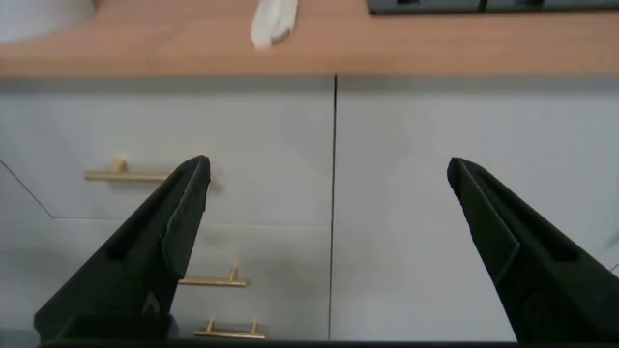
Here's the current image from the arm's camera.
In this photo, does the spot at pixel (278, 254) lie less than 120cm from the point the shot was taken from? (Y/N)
Y
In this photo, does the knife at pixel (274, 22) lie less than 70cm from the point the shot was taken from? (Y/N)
Y
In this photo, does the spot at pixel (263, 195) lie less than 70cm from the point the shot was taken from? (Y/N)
Y
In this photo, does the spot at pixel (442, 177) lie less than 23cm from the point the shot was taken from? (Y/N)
N
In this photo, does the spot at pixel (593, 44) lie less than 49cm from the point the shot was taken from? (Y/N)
Y
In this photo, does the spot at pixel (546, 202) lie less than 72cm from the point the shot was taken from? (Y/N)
Y
